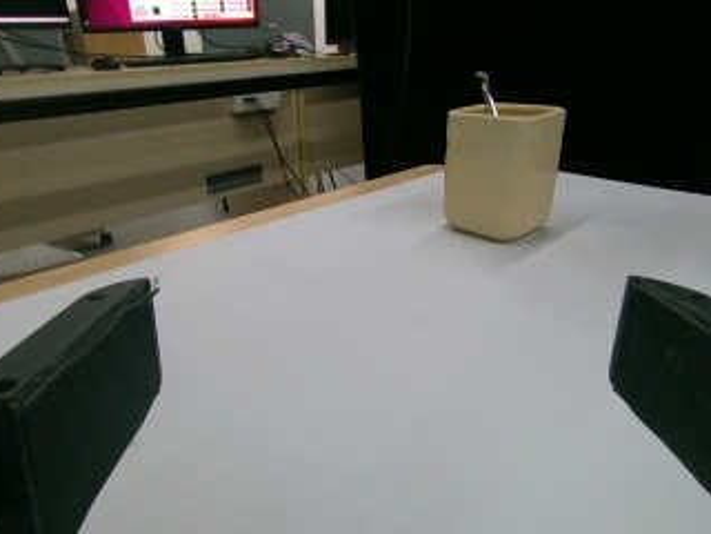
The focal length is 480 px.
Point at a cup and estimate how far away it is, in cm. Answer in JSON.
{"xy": [503, 150], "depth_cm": 39.8}
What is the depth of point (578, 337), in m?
0.295
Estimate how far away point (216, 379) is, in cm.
27.4
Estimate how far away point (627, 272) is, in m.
0.370
